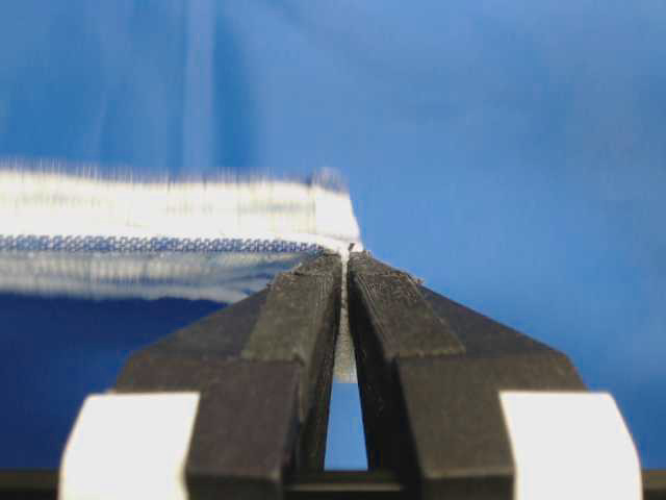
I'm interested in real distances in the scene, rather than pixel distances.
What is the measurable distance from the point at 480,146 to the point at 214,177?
0.390ft

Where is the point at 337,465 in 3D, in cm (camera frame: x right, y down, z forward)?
(0.6, 7.8, 23.6)

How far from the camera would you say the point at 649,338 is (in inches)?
11.05

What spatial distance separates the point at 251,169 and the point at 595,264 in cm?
15.4

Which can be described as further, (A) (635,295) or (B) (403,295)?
(A) (635,295)

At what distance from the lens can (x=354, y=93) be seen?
0.291 metres

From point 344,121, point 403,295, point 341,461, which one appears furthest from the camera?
point 344,121

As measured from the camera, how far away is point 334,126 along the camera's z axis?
0.283 m

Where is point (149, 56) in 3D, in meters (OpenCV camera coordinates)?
(-0.072, -0.079, 0.277)

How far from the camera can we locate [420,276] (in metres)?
0.268

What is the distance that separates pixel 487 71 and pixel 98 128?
0.581ft

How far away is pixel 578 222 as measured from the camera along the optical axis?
293 mm

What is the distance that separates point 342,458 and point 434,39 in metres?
0.194

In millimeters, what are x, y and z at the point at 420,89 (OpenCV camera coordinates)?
(45, -71, 300)

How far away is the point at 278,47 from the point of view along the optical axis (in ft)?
0.956

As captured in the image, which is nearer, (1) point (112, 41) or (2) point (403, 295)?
(2) point (403, 295)

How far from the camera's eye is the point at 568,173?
0.301 meters

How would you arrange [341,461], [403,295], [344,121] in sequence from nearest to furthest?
1. [403,295]
2. [341,461]
3. [344,121]

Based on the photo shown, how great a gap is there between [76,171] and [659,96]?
0.277 meters

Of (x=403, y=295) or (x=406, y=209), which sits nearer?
(x=403, y=295)

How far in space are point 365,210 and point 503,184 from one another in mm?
66

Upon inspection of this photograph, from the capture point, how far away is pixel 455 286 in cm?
26.9

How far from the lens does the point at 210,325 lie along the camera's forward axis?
0.096m
